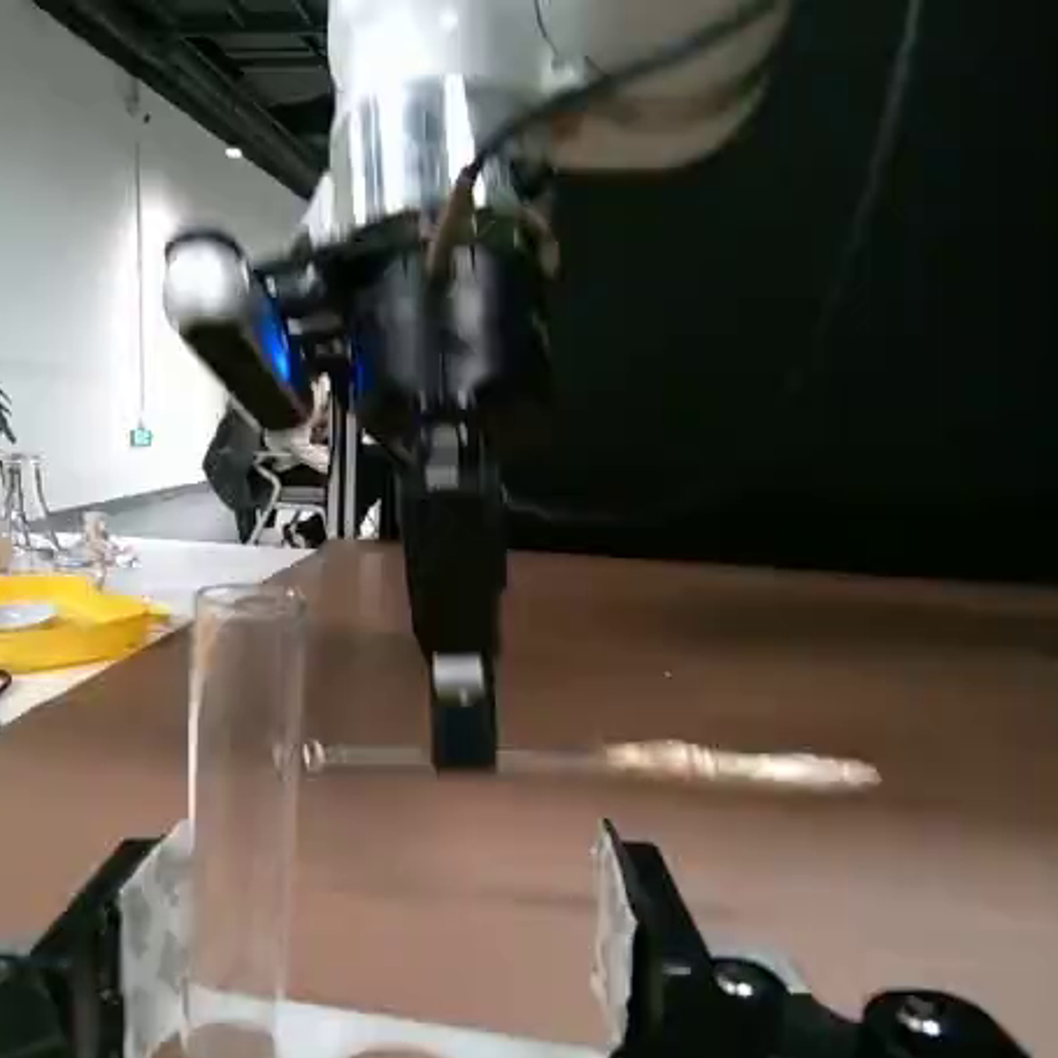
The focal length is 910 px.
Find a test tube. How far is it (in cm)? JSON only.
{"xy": [249, 626], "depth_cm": 17.2}
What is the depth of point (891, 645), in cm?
83.8
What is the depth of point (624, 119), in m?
0.38
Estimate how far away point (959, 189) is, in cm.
111.2
